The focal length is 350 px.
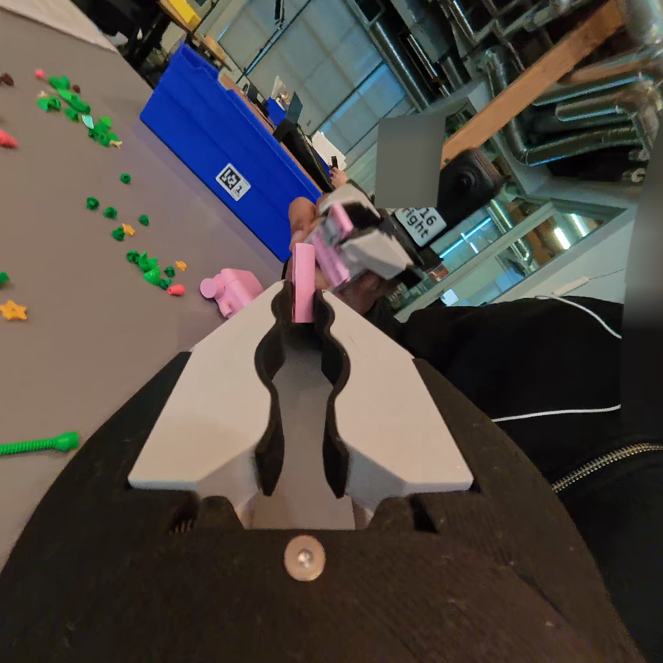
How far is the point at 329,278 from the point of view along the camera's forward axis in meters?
0.19

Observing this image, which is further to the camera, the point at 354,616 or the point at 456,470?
the point at 456,470

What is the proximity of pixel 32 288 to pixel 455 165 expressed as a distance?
0.946 feet

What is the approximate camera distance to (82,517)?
0.06 metres

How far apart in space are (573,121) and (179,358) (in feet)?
13.00

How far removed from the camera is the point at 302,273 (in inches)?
5.49

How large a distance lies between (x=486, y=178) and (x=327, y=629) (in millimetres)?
295

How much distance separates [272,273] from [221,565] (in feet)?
1.42

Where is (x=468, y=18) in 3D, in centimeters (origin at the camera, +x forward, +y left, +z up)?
(363.8, -142.5, 330.4)

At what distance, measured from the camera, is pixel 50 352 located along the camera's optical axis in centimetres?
14.4

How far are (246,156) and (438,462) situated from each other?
0.48 m

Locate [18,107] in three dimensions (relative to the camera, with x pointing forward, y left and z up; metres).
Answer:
(0.231, 0.226, 0.162)

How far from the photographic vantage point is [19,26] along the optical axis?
308mm

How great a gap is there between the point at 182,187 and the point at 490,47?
166.99 inches

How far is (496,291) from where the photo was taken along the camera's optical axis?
16.271 ft

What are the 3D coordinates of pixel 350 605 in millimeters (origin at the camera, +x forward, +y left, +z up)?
(47, -2, -36)

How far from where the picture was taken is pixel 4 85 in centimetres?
23.4

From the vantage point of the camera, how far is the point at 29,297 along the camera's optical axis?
0.15m

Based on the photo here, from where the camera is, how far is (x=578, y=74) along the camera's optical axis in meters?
2.48
